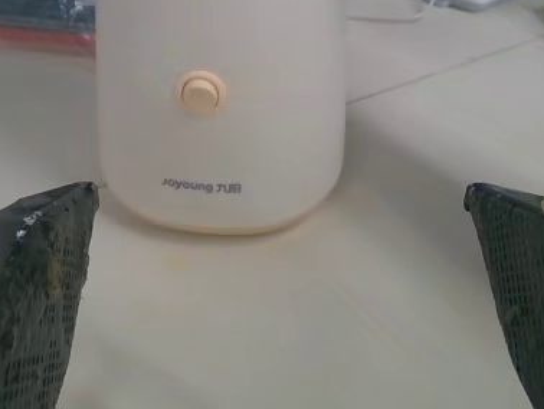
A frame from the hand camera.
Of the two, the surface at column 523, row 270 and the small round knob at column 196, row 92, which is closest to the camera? The surface at column 523, row 270
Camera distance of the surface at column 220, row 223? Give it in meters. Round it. Roughly 0.27 m
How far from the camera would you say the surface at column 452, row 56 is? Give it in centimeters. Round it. Roughly 46 cm
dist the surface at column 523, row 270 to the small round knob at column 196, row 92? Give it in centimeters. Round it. Roughly 18 cm
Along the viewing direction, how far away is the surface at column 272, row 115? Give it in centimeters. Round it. Roughly 25 cm
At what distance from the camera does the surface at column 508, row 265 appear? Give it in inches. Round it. Roughly 4 in
